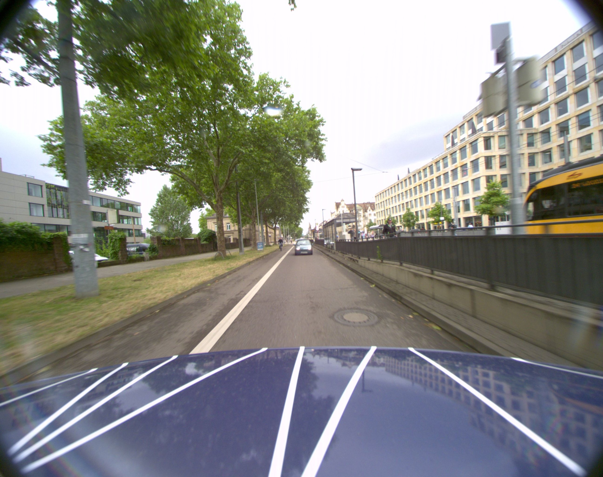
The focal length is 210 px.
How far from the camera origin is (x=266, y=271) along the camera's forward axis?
10.8 meters

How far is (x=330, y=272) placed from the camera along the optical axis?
9.81 m

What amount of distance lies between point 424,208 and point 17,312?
2753 inches

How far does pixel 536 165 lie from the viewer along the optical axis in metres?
40.8

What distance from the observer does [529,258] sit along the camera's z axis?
253 cm

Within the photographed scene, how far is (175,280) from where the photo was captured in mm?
8971

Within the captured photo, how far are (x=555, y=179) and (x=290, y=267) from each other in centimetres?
1220

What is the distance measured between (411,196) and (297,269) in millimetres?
68620

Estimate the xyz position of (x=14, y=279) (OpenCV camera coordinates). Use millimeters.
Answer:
(-15425, 2077, 11315)

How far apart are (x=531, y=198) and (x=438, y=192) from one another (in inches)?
2023

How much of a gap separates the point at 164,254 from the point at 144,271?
11.8 meters

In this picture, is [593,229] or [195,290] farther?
[593,229]

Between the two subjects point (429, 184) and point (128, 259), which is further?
point (429, 184)

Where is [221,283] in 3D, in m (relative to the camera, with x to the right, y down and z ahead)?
(-3.20, 1.68, 8.36)

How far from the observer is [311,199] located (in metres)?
30.2

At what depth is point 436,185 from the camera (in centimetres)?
5447

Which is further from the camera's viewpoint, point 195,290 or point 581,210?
point 581,210

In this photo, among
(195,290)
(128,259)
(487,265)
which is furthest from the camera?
(128,259)

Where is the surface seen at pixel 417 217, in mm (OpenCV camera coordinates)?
(30204, -6036, 55594)

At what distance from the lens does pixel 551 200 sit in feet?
33.1

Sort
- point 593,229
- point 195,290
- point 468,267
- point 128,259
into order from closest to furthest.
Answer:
point 468,267
point 195,290
point 593,229
point 128,259

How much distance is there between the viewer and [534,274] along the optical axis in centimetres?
248

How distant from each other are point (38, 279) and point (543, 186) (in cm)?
2580
